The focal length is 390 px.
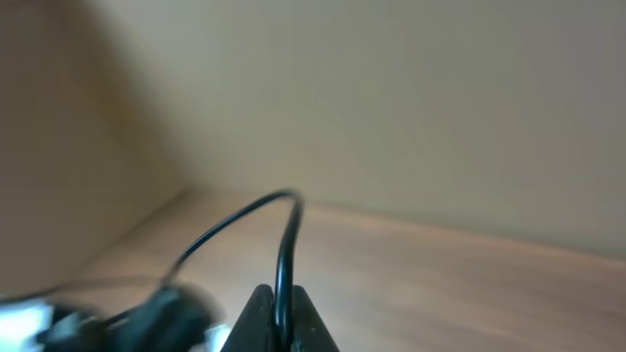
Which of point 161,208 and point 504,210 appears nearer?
point 504,210

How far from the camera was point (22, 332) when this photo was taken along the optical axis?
28.6 cm

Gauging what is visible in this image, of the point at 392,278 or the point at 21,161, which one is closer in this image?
the point at 392,278

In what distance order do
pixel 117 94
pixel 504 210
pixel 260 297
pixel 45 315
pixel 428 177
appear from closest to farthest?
pixel 260 297
pixel 45 315
pixel 504 210
pixel 428 177
pixel 117 94

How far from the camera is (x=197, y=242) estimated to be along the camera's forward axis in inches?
35.15

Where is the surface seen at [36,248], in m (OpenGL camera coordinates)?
(-0.640, -0.168, -0.855)

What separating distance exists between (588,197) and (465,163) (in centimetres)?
15.8

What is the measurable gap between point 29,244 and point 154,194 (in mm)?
319

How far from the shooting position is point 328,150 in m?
0.781

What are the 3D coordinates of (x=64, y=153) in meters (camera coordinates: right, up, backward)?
(-0.597, 0.054, -0.885)

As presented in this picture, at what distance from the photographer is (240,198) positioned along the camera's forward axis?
1.011 meters

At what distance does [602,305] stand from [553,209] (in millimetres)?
135

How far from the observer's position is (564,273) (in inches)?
21.95

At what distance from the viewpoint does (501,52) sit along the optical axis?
50.4 cm

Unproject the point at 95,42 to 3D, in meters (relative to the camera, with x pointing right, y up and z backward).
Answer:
(-0.551, 0.337, -0.929)

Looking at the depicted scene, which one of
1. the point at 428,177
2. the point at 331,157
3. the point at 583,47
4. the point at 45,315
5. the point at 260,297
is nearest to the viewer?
the point at 260,297

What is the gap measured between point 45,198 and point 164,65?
1.396 ft

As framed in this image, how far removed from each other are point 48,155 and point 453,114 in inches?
34.29

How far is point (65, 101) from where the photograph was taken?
882mm

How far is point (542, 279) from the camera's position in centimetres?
55.9

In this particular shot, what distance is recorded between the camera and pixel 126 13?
92.3 cm

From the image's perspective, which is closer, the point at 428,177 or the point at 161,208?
the point at 428,177

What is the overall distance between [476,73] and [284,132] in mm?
408
